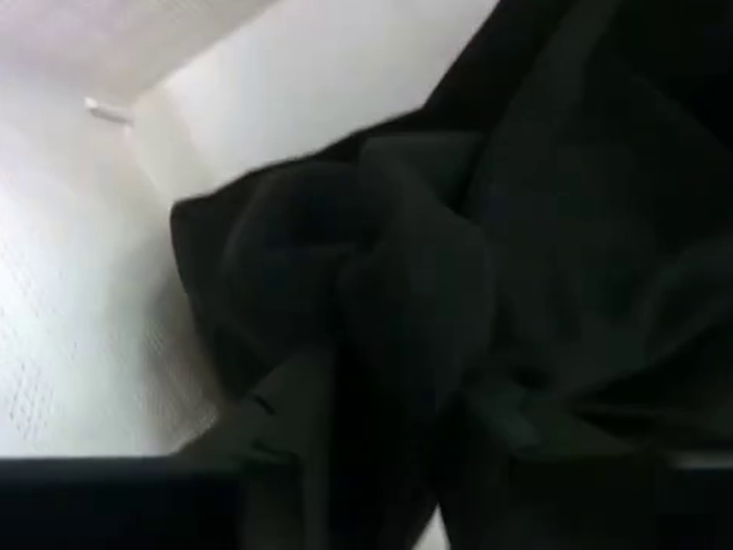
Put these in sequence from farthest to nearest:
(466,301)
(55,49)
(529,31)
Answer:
(55,49) → (529,31) → (466,301)

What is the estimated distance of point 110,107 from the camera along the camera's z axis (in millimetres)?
256

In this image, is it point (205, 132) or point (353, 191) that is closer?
point (353, 191)

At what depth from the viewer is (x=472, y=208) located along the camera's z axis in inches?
5.41

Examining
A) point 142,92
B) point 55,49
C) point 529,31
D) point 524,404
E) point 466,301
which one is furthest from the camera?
point 142,92

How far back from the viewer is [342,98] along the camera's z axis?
276 millimetres

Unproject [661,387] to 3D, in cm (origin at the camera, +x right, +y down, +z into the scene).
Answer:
(9.2, 3.5, 16.1)

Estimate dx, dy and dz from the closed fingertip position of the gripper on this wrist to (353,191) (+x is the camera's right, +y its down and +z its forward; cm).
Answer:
(-0.7, -3.8, 0.8)

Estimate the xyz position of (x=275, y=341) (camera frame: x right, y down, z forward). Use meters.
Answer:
(-0.022, 0.016, 0.117)

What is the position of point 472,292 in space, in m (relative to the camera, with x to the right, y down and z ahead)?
(0.020, 0.003, 0.094)

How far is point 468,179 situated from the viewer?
13.8 cm

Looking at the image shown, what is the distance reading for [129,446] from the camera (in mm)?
167

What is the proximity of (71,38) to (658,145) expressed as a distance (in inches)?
9.42

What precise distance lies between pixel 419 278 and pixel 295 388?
31 millimetres

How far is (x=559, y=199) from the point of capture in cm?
15.6

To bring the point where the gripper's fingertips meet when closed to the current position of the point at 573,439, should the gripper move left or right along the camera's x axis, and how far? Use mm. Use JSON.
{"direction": "right", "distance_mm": 21}

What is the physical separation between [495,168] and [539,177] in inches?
0.74

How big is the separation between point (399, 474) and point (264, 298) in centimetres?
5.1

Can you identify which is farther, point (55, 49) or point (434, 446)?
point (55, 49)

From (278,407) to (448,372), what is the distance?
29 millimetres

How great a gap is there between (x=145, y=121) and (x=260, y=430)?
0.264 m

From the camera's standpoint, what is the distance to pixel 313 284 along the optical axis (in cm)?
11.2

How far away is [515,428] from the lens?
2.48 inches

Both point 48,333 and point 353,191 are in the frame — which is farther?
point 48,333

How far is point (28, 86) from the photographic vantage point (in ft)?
0.660

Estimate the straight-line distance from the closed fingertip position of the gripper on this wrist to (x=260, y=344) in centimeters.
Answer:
3.1

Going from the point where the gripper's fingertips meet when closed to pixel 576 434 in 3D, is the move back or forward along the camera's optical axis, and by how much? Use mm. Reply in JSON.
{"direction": "back", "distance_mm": 48}
